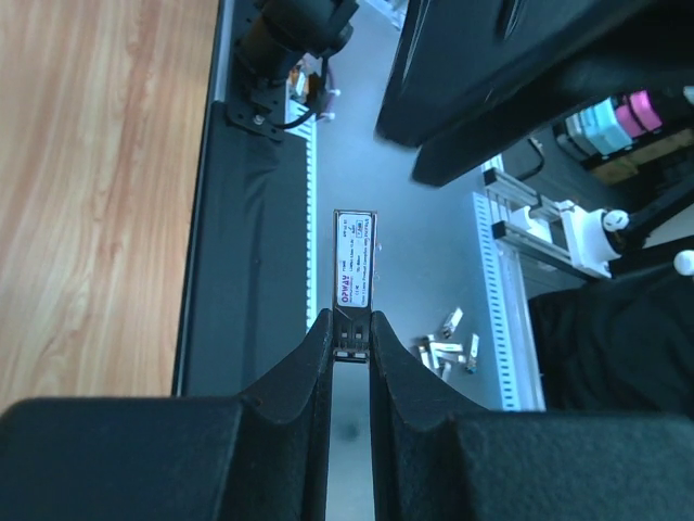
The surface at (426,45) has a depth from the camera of 99 millimetres.
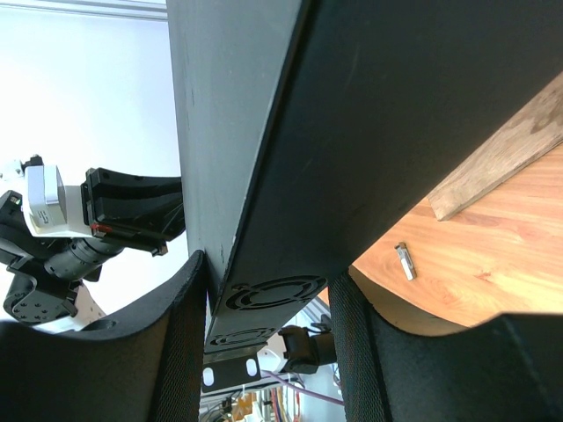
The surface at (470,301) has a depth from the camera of 399 millimetres.
